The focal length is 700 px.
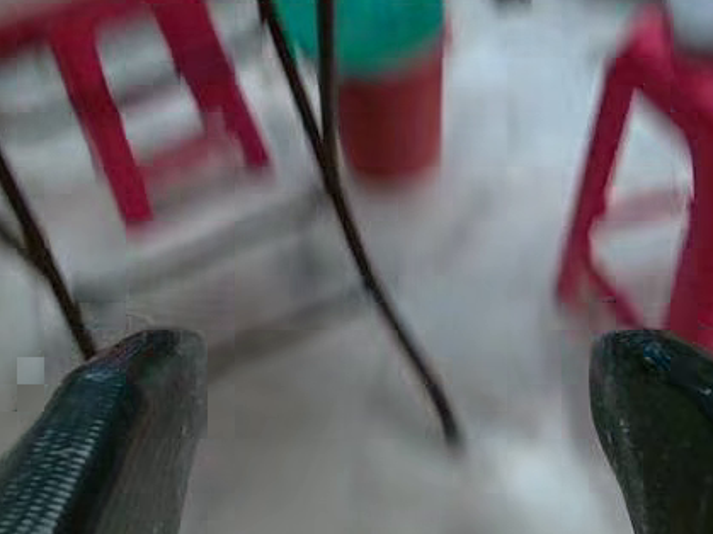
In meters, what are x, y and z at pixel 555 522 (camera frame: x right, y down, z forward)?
(0.253, 0.326, 0.859)

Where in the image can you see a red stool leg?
(199, 65)

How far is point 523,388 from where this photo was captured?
991 millimetres

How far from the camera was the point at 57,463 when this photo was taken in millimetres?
62

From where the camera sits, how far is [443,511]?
0.891 metres

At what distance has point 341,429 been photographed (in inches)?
39.23

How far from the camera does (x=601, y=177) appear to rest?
3.067ft

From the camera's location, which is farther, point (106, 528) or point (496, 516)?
point (496, 516)

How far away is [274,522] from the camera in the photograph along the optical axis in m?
0.919

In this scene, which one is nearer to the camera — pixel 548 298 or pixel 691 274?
pixel 691 274

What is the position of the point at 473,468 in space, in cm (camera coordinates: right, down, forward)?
(15.9, 27.4, 92.1)

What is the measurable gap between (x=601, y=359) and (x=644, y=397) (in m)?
0.015

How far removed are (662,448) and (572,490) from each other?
0.881m

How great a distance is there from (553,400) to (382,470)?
26.2 centimetres

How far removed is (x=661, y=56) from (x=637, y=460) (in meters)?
0.788

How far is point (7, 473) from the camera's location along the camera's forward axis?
0.061 m

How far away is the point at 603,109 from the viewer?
2.918 ft

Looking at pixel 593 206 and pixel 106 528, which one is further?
pixel 593 206
